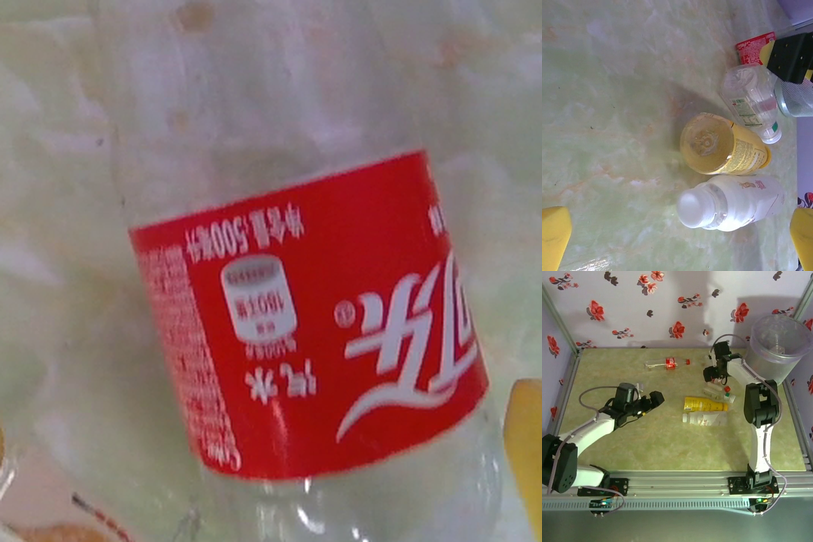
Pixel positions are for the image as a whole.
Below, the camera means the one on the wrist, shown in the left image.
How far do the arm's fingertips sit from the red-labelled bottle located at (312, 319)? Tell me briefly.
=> The distance from the fingertips to the red-labelled bottle located at (312, 319) is 0.7 inches.
